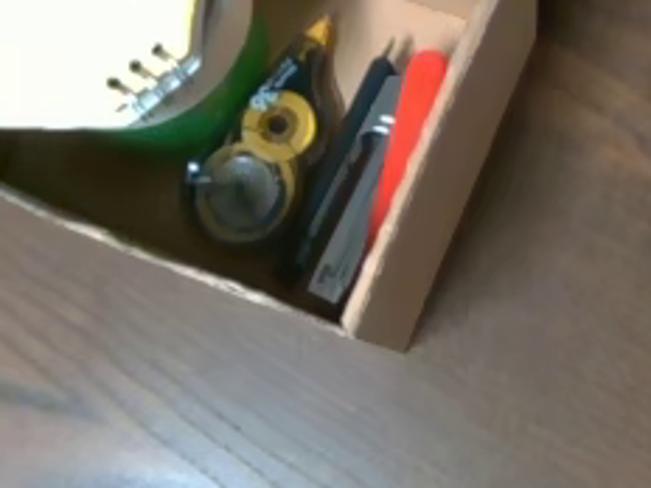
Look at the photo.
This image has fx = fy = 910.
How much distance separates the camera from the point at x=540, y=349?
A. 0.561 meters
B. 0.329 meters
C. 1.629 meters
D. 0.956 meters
B. 0.329 meters
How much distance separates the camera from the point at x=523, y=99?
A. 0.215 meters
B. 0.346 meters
B. 0.346 meters
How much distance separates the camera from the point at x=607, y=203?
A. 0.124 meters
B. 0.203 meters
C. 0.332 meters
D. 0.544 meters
C. 0.332 meters
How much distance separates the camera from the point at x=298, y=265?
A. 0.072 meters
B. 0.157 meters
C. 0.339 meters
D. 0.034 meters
C. 0.339 meters
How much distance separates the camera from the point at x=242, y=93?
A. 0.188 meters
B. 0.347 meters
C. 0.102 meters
B. 0.347 meters
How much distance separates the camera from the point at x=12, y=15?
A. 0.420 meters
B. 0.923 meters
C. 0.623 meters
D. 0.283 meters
D. 0.283 meters
